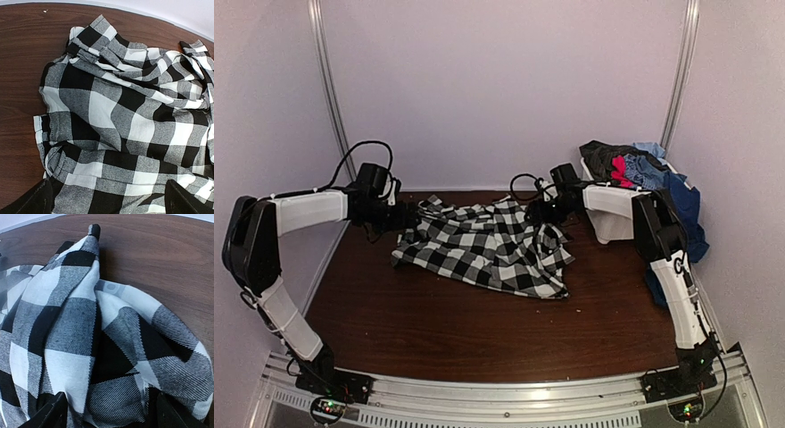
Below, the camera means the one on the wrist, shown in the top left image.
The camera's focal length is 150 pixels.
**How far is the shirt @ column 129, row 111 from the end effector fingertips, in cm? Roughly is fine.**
12 cm

